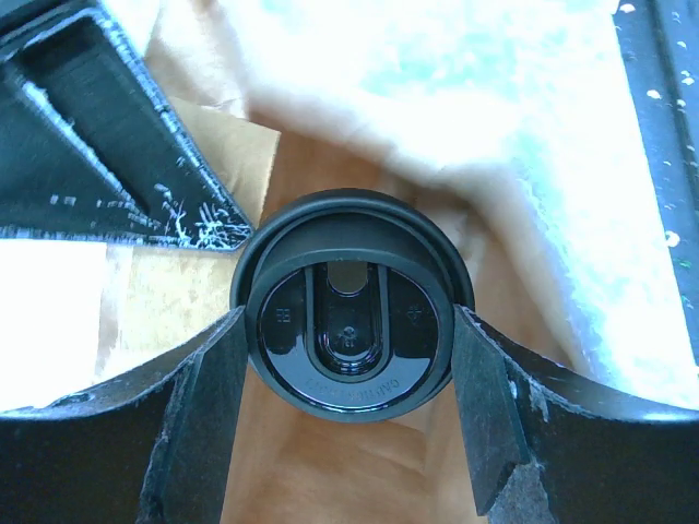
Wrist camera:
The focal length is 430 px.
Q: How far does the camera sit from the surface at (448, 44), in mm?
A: 386
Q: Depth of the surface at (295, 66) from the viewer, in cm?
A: 48.7
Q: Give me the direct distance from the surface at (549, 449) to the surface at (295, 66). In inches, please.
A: 19.7
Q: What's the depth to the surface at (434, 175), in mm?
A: 410
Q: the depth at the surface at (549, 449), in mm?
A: 71
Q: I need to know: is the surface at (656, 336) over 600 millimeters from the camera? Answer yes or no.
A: no
